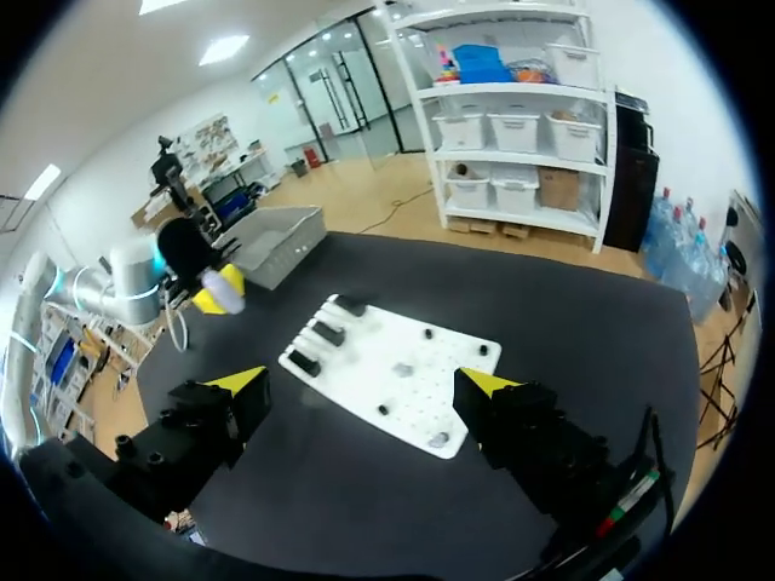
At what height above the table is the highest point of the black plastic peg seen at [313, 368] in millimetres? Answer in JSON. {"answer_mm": 37}
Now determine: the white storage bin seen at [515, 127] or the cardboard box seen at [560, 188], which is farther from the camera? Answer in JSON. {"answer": "cardboard box"}
